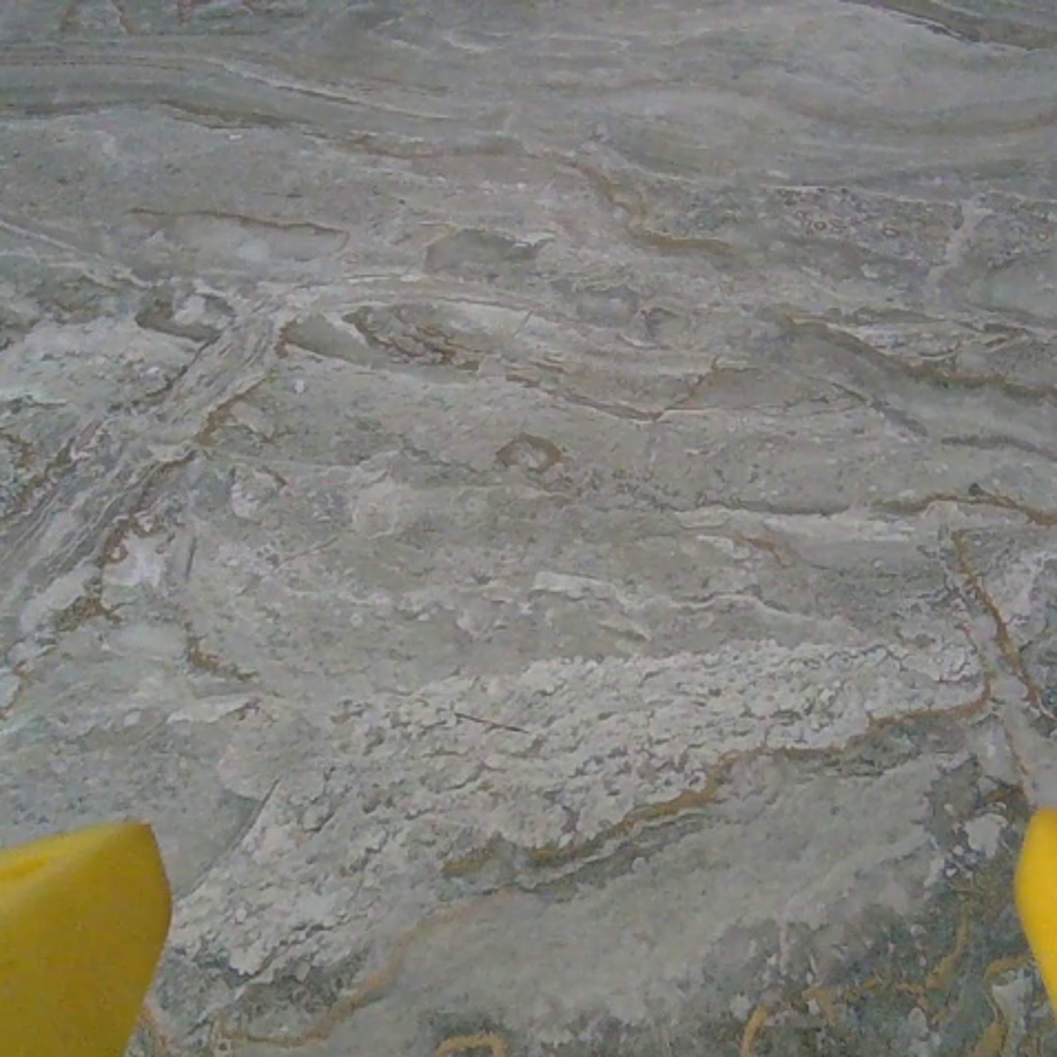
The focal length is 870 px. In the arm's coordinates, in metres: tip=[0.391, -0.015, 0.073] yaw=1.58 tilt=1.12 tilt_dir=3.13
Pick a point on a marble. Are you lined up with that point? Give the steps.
Marble: at (583, 481)
Where the gripper would land if it went straight down: (585, 978)
Gap right in the image ≈ 0.001 m
Gap up in the image ≈ 0.102 m
Image right, in the arm's axes = (cos(yaw), sin(yaw)) = (cos(1.58), sin(1.58)) = (-0.009, 1.000)
Image up, in the arm's axes = (-sin(yaw), cos(yaw)) = (-1.000, -0.009)
Move = gap right × image right + gap up × image up = 0.001 × (-0.009, 1.000) + 0.102 × (-1.000, -0.009) = (-0.102, 0.000) m
Target = tip + move = (0.391, -0.015) + (-0.102, 0.000) = (0.289, -0.015) m
Distance to move = √((-0.102)² + 0.000²) = 0.102 m
Lined up (within 0.02 m)? 0.102 ≥ 0.02, so no
